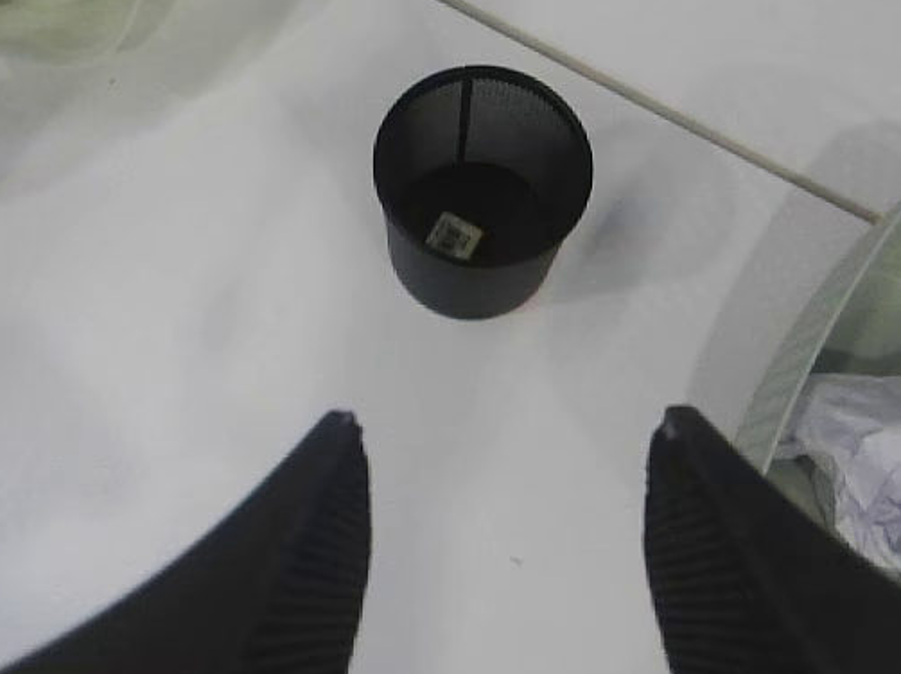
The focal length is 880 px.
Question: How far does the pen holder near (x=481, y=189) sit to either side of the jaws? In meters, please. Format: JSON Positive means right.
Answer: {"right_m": -0.006}

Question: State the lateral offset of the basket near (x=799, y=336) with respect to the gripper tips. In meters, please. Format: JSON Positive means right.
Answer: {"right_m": 0.126}

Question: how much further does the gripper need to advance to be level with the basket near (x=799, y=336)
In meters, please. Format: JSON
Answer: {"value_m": 0.215}

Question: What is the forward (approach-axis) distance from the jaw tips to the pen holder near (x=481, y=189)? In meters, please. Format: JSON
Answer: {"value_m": 0.303}

